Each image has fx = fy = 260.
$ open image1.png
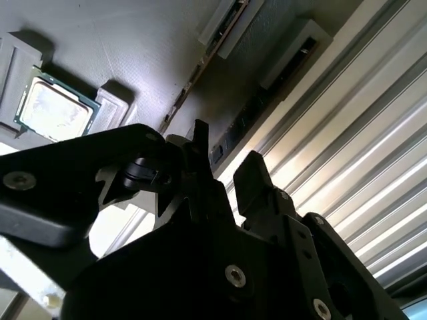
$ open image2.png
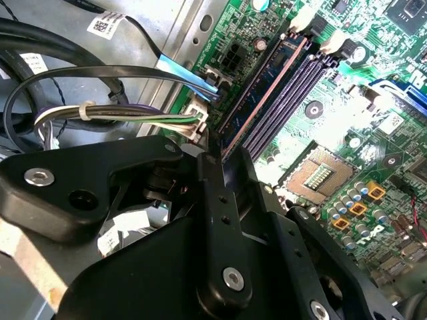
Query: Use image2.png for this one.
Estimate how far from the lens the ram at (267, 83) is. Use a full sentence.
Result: The photo places the ram at (267, 83) at a depth of 5.2in.
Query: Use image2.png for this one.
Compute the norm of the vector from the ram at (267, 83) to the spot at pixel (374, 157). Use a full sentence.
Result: The direct distance between the ram at (267, 83) and the spot at pixel (374, 157) works out to 4.4in.
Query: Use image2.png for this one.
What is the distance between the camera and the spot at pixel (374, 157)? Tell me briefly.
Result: The spot at pixel (374, 157) is at a depth of 7.5in.
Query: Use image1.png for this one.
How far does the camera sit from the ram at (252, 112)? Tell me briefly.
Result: The depth of the ram at (252, 112) is 5.6in.
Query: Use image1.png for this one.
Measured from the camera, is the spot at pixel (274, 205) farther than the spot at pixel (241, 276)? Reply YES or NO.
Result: YES
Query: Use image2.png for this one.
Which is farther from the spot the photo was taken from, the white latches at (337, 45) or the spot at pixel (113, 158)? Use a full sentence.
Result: Ranking the white latches at (337, 45) and the spot at pixel (113, 158) by depth, the farther comes out as the white latches at (337, 45).
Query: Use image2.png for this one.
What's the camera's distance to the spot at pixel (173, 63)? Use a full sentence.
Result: The spot at pixel (173, 63) has a depth from the camera of 5.6in.
